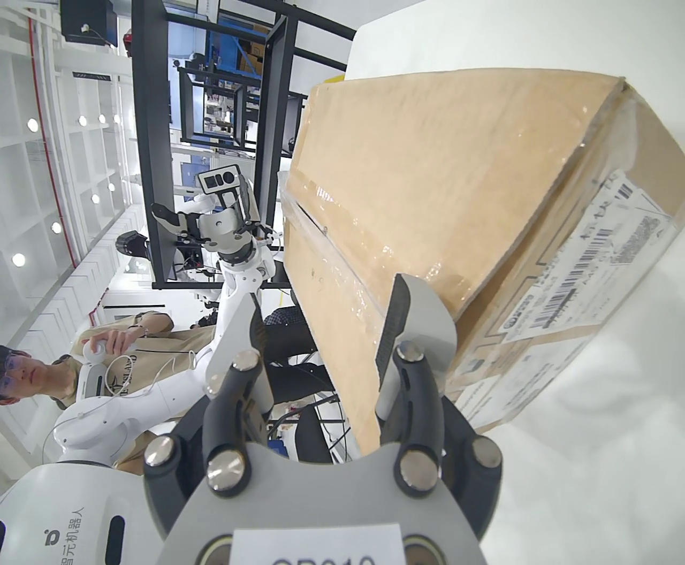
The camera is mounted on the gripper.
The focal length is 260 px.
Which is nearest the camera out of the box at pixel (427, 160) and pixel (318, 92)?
box at pixel (427, 160)

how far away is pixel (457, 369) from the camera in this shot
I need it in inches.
5.0

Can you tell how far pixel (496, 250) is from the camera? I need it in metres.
0.097

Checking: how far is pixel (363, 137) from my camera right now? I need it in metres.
0.186

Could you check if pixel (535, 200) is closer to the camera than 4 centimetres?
no

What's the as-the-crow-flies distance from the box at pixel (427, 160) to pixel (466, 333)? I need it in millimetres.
87

